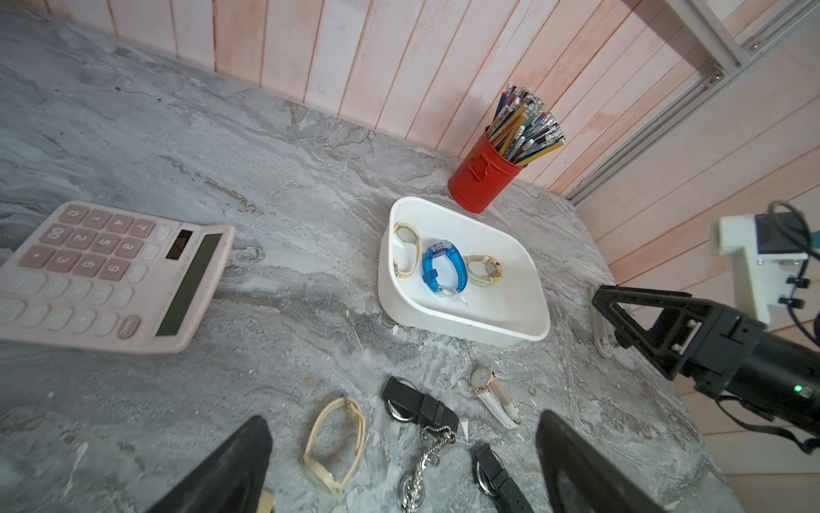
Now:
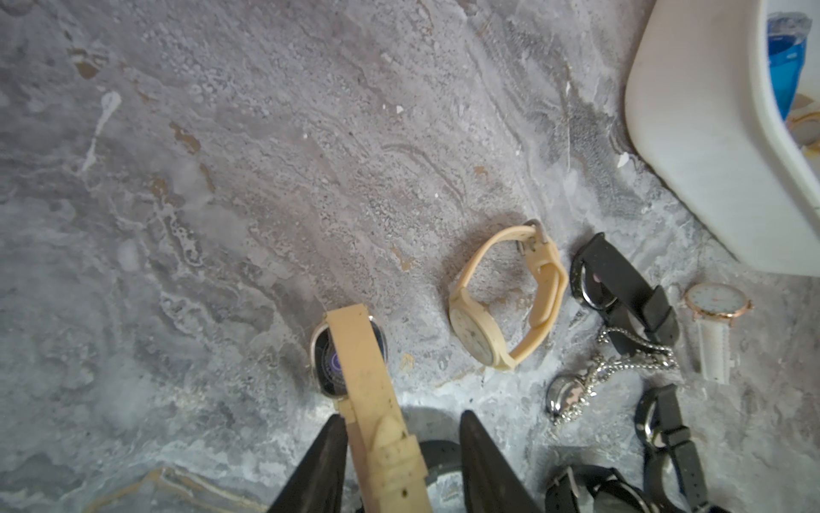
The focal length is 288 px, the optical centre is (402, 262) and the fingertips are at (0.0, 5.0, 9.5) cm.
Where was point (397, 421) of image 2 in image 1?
out of view
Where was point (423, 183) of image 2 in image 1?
[274, 402]
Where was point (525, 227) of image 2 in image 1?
[339, 398]
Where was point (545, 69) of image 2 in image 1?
[331, 310]
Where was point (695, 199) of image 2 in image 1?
[441, 330]
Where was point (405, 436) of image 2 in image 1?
out of view
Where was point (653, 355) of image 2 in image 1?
[441, 434]
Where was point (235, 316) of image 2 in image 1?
out of view
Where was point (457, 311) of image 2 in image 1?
[307, 470]
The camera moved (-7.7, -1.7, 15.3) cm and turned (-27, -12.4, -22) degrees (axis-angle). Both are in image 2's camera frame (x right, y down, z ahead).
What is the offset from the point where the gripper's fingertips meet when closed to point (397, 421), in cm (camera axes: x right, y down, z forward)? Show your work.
Match in image 1: out of view, so can't triangulate
Estimated depth ≈ 9.0 cm
Right of the camera ≈ -0.2 cm
Down from the camera ≈ 4.7 cm
From the fingertips = (right, down, depth) − fingertips = (-0.2, 4.7, 9.0) − (0.0, 5.0, 9.5) = (-0.2, -0.3, -0.5) cm
Between the fingers? yes
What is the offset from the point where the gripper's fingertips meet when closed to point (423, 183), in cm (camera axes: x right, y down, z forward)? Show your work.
Match in image 1: (274, 402)
Lens distortion: small
With the camera's turn undone = (274, 402) rotated by (27, 12.4, 22) degrees = (336, 217)
Parallax in x = 336 − 423 = -87 px
Pixels from centre = 336 − 402 = -66 px
Depth = (focal length × move right − pixels from centre × move ahead) ÷ parallax = (288 × (-7.7) − (-66) × 15.3) ÷ (-87) = (-2217.6 − (-1009.8)) ÷ (-87) = -1207.8 ÷ (-87) = 13.9 cm
Right of the camera ≈ 1.0 cm
Down from the camera ≈ -3.6 cm
From the fingertips = (right, down, depth) − fingertips = (1.0, -3.6, 13.9) − (0.0, 5.0, 9.5) = (1.0, -8.6, 4.4) cm
Between the fingers? no
